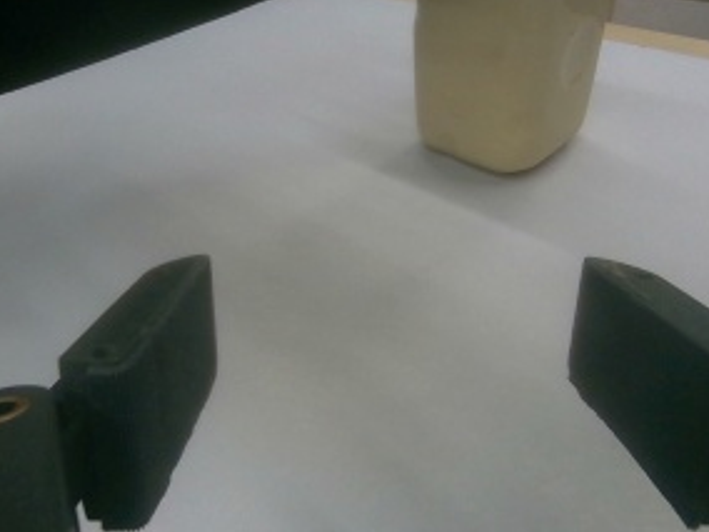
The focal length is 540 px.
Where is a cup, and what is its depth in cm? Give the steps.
Pixel: (508, 58)
Endpoints: (415, 62), (595, 62)
Size in pixels = 595 - 415 = 180 px
Physical size ≈ 9.7 cm
Depth = focal length × physical size / size in pixels = 540 × 9.7 / 180 = 29.1 cm
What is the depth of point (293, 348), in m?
0.233
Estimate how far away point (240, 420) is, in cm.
20.8
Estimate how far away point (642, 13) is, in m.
1.611
